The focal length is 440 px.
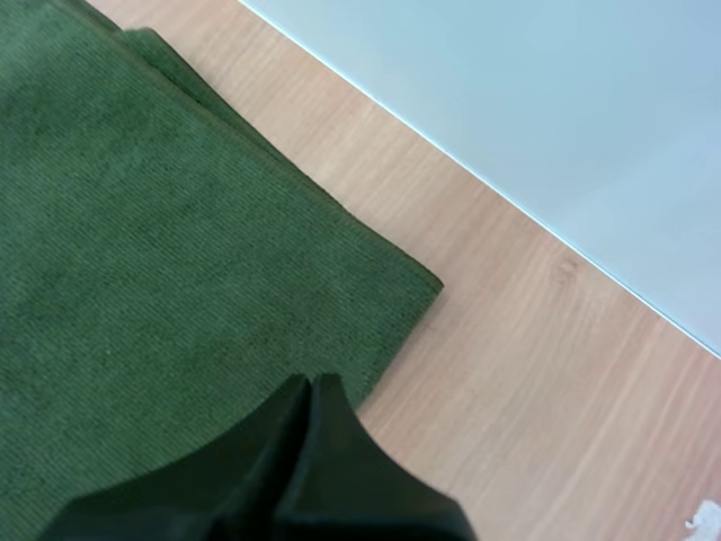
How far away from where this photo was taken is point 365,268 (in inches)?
8.21

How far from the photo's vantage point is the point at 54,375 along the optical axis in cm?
18.5

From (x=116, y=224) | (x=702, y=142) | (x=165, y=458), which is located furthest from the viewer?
(x=702, y=142)

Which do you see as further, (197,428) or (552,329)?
(552,329)

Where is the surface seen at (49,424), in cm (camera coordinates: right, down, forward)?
(-13.2, 6.3, 18.0)

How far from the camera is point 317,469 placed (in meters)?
0.065

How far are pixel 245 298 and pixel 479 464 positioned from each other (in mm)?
131

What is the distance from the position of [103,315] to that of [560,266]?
0.719ft

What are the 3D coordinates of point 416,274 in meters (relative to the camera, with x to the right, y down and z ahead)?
(0.025, 0.000, 0.211)

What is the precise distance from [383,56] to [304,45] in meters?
0.044

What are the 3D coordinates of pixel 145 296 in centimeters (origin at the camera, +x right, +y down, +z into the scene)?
(-9.9, 1.0, 19.6)

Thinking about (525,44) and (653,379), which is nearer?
(653,379)

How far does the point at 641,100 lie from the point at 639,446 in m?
0.186

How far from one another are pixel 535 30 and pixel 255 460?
0.900 feet

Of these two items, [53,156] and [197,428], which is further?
[53,156]

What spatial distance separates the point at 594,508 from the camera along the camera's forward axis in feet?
0.644

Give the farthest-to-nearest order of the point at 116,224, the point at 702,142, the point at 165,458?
the point at 702,142 → the point at 116,224 → the point at 165,458

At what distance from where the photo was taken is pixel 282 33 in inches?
9.41

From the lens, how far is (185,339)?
19.4cm

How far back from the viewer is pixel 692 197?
23.3cm

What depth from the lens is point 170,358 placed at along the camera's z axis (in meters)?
0.191

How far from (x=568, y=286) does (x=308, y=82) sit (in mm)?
173

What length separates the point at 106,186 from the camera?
0.678ft
